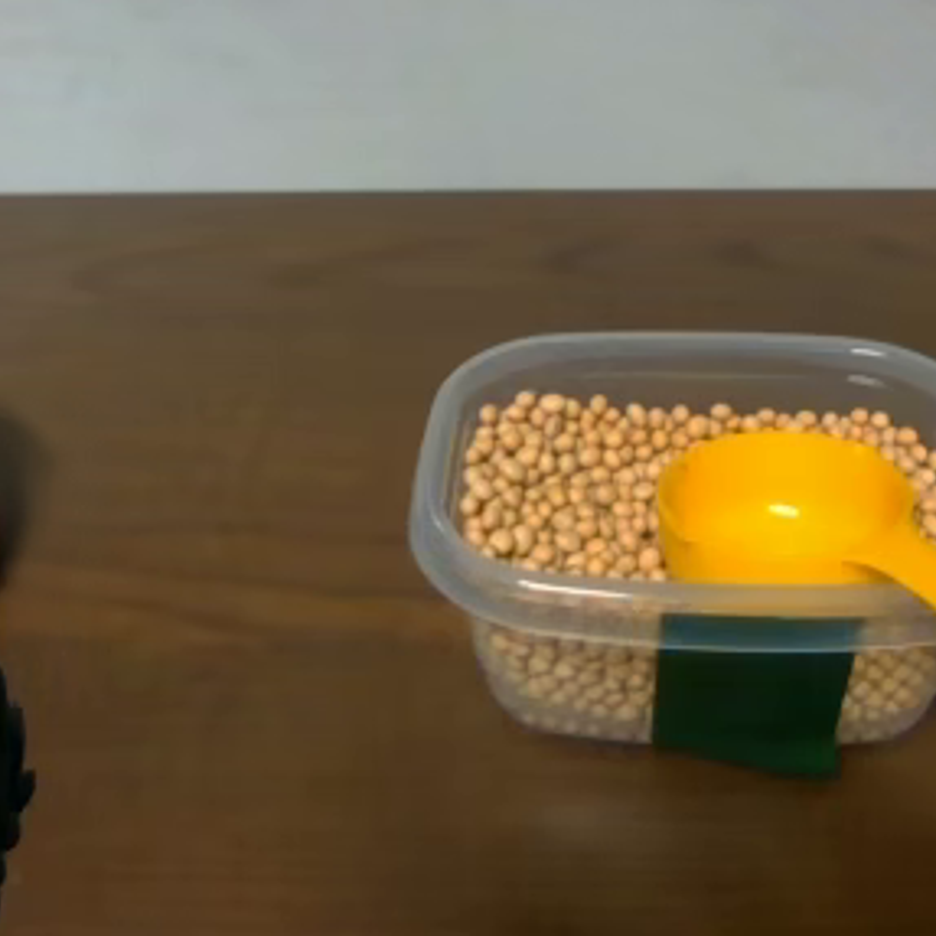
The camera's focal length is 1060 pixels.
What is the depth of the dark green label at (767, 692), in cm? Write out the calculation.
Real size ≈ 4.6 cm
Edges: (657, 682), (842, 699)
Apparent size = √((842 - 657)² + (699 - 682)²) = 186 px
Distance = focal length · real size / apparent size = 1060 · 4.6 / 186 = 26.2 cm
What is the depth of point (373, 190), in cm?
62.1
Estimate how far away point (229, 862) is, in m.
0.263
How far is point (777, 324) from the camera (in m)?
0.475
